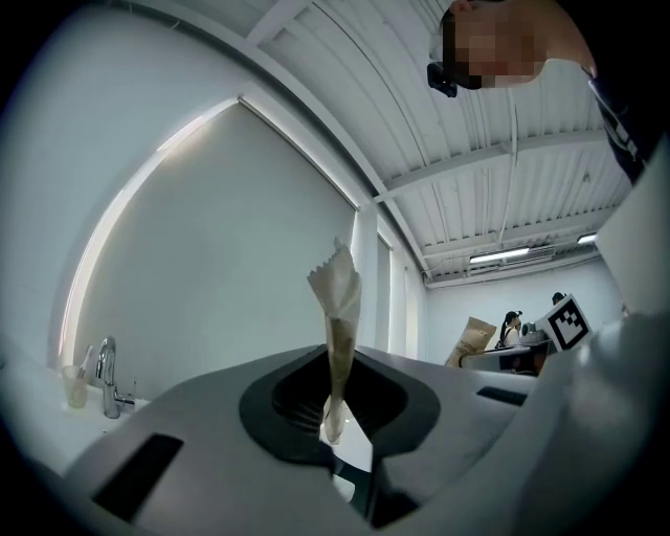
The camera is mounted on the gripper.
What's the distance to the surface at [356, 236] from the camera position?
~171 centimetres.
Who is nearer to the camera, the surface at [391, 269] or the surface at [196, 327]?
The surface at [196, 327].
camera to the surface at [403, 184] distance pls
~163 centimetres.
distance camera the surface at [438, 289]
~378 centimetres.
